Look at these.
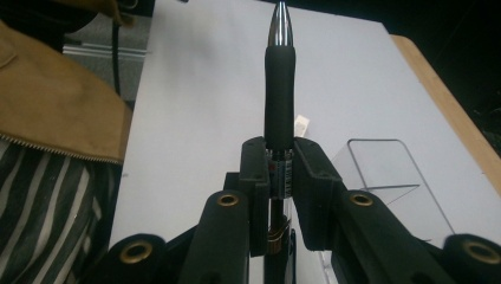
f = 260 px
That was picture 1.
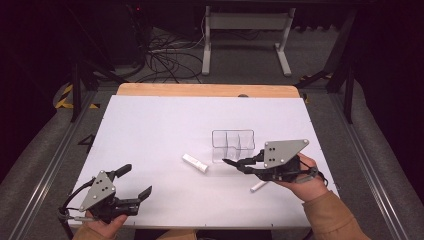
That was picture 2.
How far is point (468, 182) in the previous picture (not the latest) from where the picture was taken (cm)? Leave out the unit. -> 37.3
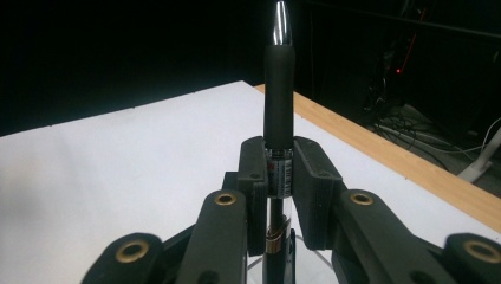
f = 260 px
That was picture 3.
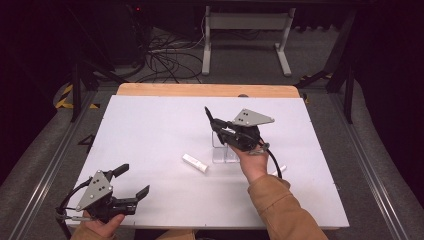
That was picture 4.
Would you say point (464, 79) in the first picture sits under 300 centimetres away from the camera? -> yes
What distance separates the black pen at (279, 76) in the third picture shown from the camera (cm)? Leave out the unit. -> 10.2
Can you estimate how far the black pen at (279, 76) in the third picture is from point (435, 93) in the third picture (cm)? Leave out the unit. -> 192.1
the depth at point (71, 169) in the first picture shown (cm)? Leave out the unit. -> 26.2
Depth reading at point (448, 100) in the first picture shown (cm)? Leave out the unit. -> 52.4
